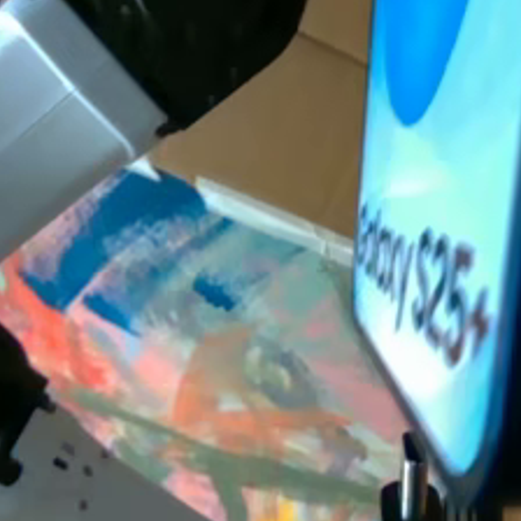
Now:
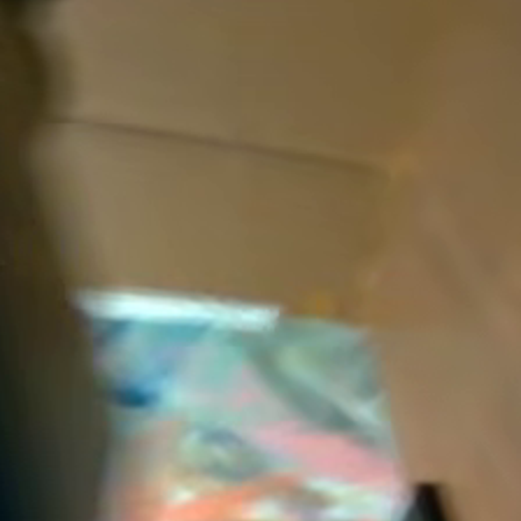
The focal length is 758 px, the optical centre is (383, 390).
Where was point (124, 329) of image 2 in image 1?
[229, 227]
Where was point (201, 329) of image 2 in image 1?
[298, 248]
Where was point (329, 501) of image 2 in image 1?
[366, 452]
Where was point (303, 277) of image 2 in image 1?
hidden
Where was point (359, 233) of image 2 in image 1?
hidden
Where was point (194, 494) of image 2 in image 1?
[243, 406]
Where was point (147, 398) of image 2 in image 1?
[230, 301]
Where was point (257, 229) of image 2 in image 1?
hidden
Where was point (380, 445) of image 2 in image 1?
hidden
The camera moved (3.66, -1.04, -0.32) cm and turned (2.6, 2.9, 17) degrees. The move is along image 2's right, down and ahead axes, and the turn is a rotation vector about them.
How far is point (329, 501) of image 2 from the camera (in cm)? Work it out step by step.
In image 1: (366, 452)
Lens distortion: small
Without the rotation = (366, 452) rotated by (-2.6, -2.9, -17) degrees = (352, 494)
Shift in x = 352 - 329 = 23 px
Pixels from centre = 352 - 383 = -31 px
Depth = (focal length × move right - pixels from centre × move ahead) / shift = (758 × 3.66 - (-31) × (-0.32)) / 23 = (2774.28 - 9.92) / 23 = 2764.36 / 23 = 120.2 cm
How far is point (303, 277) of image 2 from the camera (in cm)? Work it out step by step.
In image 1: hidden, so can't triangulate
Depth by eye ≈ 92.5 cm
